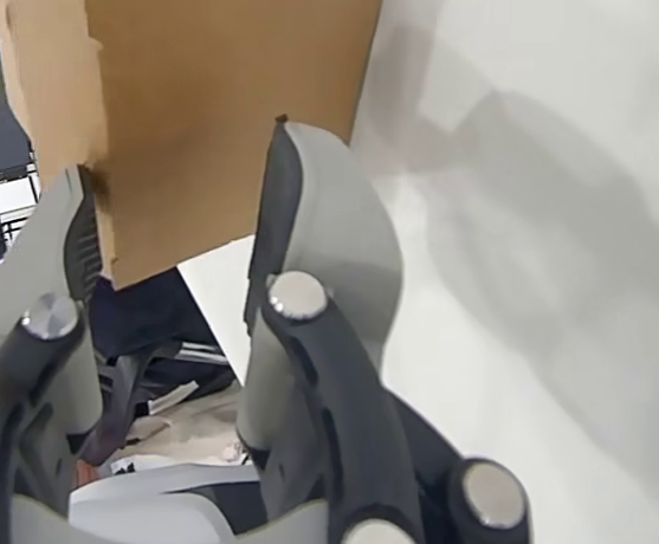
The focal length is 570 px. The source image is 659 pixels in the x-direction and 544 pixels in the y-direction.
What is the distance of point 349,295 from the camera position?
93mm

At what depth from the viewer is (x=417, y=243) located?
0.164m

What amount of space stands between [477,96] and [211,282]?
11.02 inches

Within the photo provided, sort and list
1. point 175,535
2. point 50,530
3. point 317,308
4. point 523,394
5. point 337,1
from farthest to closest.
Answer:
point 175,535 → point 523,394 → point 337,1 → point 317,308 → point 50,530

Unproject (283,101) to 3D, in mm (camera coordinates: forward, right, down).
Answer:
(136, -11, -42)

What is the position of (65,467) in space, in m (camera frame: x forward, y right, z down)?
(0.084, -0.039, 0.030)

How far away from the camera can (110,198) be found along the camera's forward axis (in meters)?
0.120

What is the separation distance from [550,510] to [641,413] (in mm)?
47

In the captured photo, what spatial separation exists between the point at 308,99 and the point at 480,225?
0.167 ft

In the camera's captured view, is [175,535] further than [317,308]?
Yes

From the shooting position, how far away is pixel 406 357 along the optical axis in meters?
0.193

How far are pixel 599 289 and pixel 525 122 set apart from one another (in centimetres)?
3.4

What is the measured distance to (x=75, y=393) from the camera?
84 millimetres

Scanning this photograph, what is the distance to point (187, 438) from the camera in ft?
3.008

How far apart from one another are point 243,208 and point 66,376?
80 mm

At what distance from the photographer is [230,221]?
151mm

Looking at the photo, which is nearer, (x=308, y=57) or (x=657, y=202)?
(x=657, y=202)

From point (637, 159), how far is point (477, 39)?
0.039 m

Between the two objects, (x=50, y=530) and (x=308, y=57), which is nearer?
(x=50, y=530)

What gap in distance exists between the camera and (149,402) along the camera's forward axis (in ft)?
3.028

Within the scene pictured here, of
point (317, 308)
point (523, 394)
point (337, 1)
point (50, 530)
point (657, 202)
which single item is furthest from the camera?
point (523, 394)

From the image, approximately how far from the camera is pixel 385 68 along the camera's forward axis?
0.146 meters

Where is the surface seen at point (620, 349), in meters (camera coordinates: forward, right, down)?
(0.121, 0.053, 0.013)
